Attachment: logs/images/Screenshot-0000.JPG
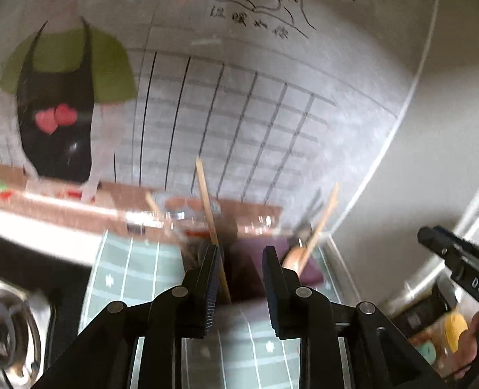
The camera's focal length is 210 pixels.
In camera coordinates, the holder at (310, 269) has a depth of 29.1 cm.
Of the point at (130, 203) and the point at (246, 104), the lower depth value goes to the point at (246, 104).
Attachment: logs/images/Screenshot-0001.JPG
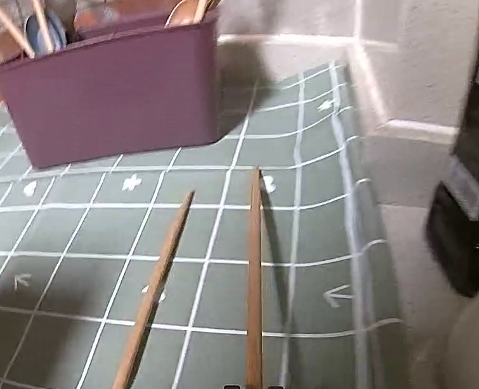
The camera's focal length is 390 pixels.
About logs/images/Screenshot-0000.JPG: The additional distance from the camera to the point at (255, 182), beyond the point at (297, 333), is 25.6 cm.
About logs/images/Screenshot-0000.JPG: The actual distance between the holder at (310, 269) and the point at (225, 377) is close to 20.2 cm.
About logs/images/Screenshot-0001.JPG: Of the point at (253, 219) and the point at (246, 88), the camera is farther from the point at (246, 88).
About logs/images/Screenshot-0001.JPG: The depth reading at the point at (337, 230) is 22.0 cm.
